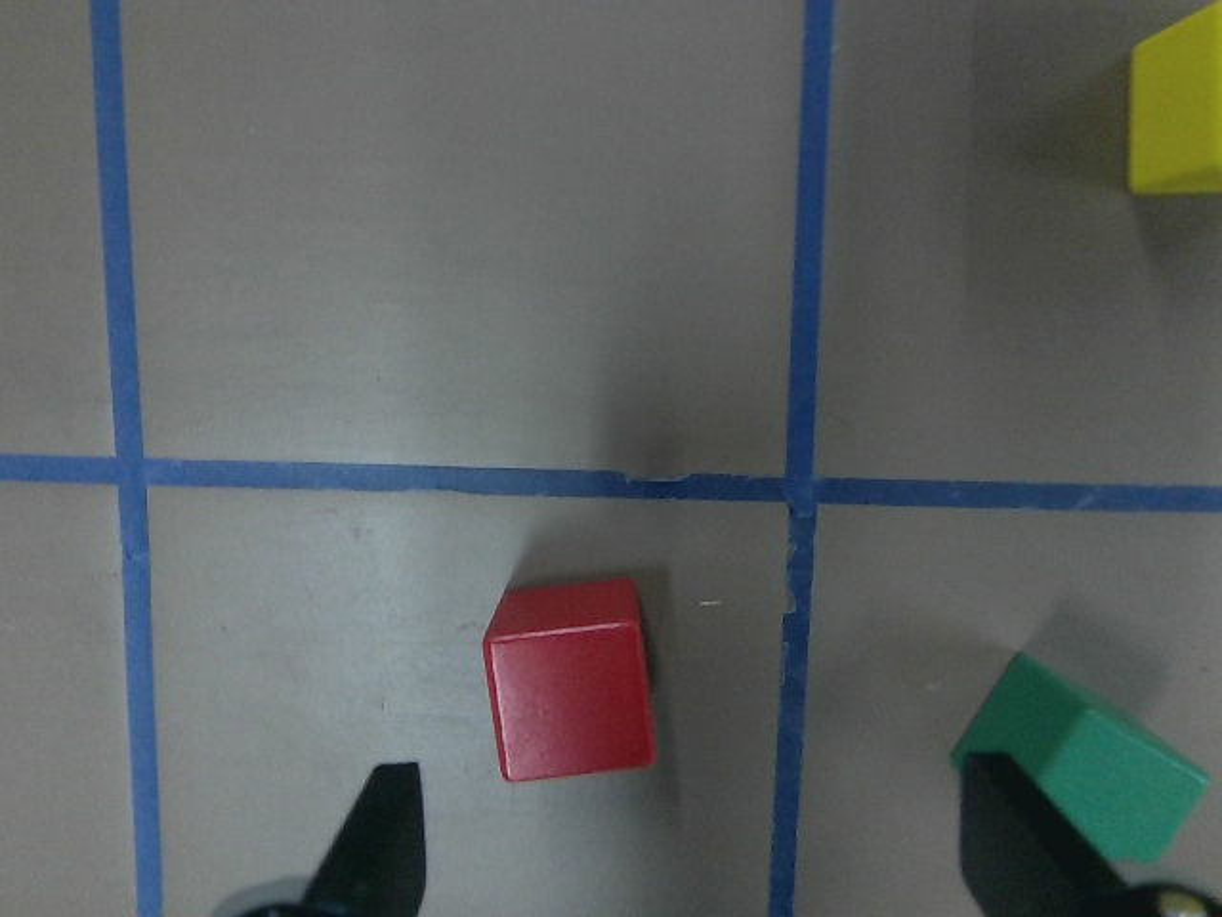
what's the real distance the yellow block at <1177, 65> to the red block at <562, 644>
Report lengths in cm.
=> About 26.1 centimetres
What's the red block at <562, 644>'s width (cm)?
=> About 4.8 centimetres
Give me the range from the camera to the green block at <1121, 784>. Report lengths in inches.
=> About 11.0 inches
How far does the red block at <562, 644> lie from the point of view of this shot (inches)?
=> About 10.7 inches
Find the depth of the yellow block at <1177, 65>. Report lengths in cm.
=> About 27.2 centimetres
